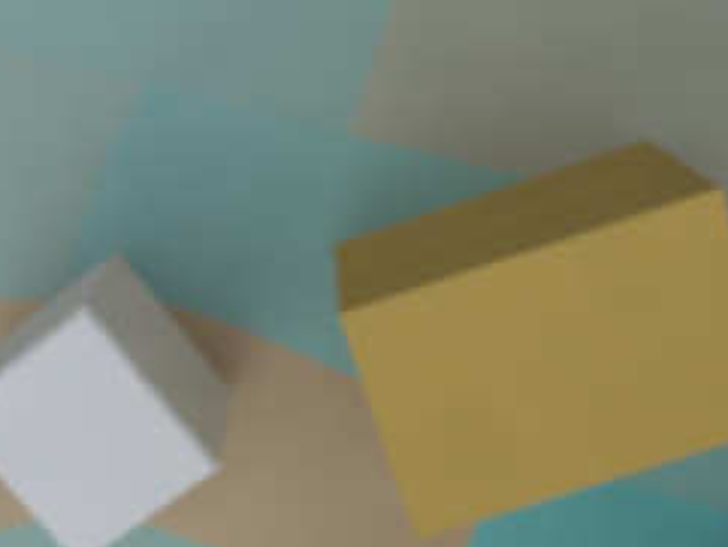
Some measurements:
1. Let me know the depth of the block near (x=554, y=336).
about 254 mm
2. How far is it from the surface at (x=512, y=379) over to the surface at (x=551, y=433)?
about 13 mm
3. How far is the surface at (x=551, y=433) from me, looking through this camera?
about 258 mm
4. Depth-wise, which is further back, the surface at (x=1, y=143) or the surface at (x=512, y=379)?
the surface at (x=1, y=143)
5. Along the viewing direction, how far away is the surface at (x=309, y=71)?
about 296 mm
6. In this picture, how far from the camera is the surface at (x=524, y=194)?
about 291 mm
7. Range to the surface at (x=107, y=318)?
about 266 mm
